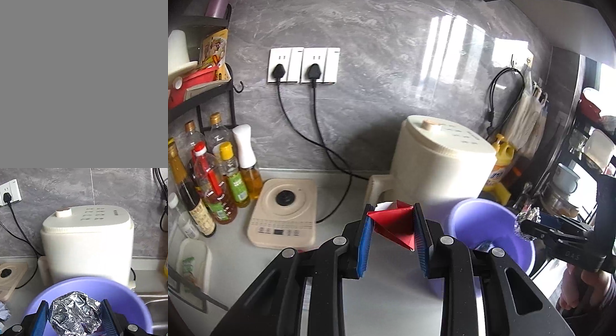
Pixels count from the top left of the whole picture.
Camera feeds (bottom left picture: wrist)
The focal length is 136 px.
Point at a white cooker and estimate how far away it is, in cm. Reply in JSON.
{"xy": [87, 244], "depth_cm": 23.5}
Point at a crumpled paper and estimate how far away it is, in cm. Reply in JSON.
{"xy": [1, 310], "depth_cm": 34.3}
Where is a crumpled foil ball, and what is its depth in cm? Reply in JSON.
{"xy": [73, 317], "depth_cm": 10.9}
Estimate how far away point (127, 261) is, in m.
0.262
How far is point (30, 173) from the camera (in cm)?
36.5
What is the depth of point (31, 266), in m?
0.595
